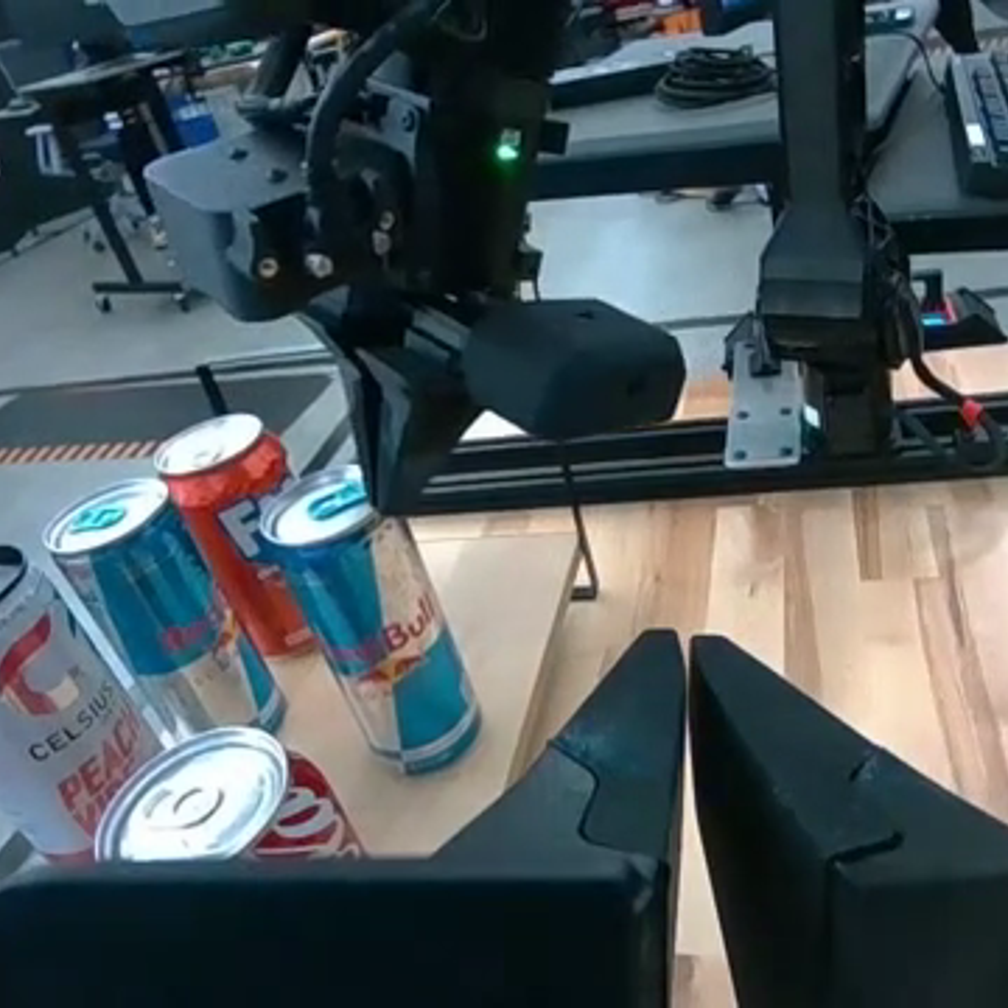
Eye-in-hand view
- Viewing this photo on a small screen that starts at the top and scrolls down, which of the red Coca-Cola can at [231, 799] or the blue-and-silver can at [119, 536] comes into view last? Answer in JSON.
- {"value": "the red Coca-Cola can"}
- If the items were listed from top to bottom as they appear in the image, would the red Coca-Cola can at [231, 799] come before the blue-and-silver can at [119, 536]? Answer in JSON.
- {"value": "no"}
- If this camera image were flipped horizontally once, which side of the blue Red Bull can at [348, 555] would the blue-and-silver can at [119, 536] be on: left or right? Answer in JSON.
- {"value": "right"}
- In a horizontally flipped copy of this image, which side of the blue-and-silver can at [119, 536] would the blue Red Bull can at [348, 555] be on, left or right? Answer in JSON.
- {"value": "left"}
